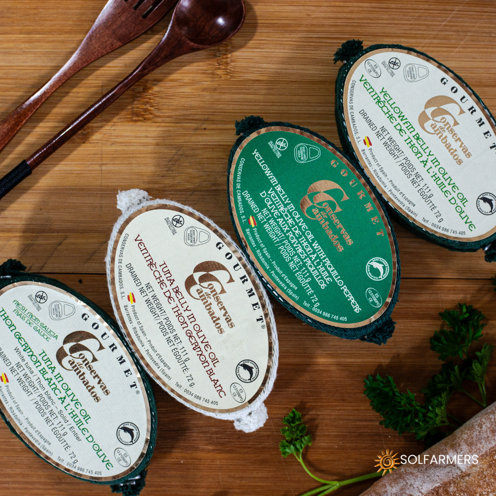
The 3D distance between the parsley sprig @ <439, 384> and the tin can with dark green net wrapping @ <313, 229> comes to 9.9 cm.
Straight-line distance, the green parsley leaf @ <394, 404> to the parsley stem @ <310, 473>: 5.3 cm.
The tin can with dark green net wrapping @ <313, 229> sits 25.2 cm from the camera.
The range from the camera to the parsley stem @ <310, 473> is 26.9 cm.
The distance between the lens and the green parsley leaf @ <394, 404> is 26.0 cm.
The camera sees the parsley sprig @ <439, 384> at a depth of 26.7 cm.
